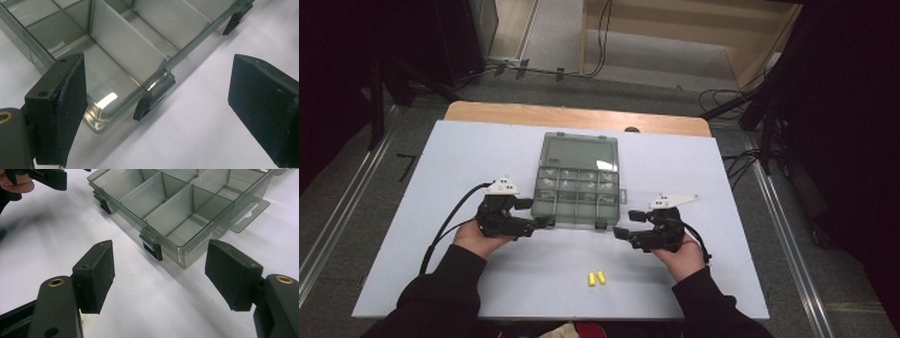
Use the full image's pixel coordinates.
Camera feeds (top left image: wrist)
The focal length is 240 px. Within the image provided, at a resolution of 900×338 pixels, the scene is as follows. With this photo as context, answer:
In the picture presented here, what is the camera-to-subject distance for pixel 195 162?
15.4 centimetres

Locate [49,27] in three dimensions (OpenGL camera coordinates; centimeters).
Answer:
(-5.9, 3.3, -13.2)

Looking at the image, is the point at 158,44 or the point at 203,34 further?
the point at 158,44

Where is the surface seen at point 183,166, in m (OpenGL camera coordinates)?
(0.021, -0.050, -0.151)

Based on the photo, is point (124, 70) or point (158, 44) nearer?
point (124, 70)

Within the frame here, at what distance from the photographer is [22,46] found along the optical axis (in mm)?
142

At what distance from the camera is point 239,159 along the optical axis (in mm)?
165

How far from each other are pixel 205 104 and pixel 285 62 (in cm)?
10.4

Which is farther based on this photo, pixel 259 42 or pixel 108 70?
pixel 259 42

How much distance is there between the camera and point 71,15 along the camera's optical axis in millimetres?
141

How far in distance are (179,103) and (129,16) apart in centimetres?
8.5

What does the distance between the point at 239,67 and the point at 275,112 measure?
0.022 m

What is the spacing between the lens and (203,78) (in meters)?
0.188

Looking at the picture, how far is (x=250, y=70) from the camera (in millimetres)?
77

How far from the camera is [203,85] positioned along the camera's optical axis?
0.609 ft

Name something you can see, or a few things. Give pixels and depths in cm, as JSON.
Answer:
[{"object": "box", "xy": [122, 18], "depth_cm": 13.8}, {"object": "black latch", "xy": [150, 99], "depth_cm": 13.2}]

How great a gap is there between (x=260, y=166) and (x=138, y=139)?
86 mm

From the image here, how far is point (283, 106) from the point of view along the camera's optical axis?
0.063 meters
